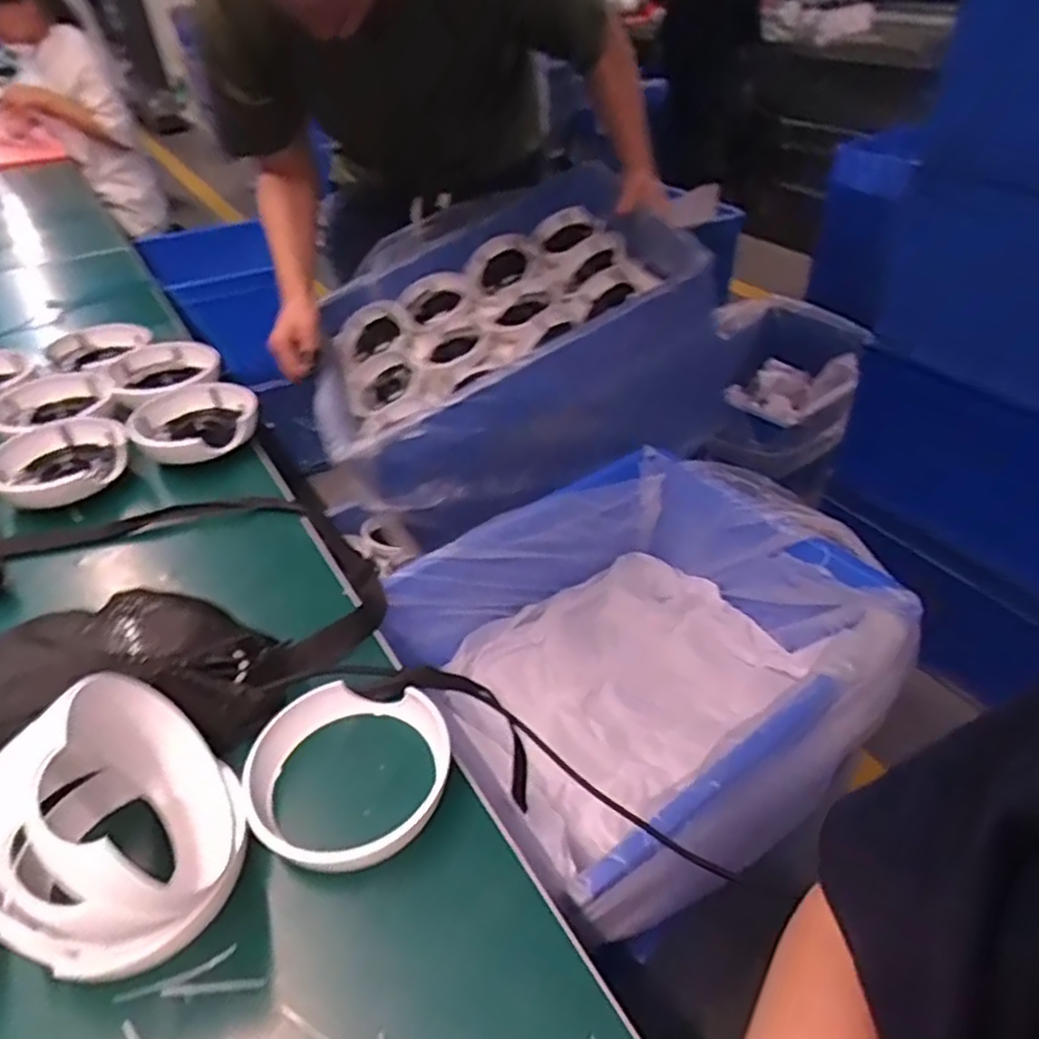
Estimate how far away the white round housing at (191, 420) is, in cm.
72.2
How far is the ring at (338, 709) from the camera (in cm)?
42.3
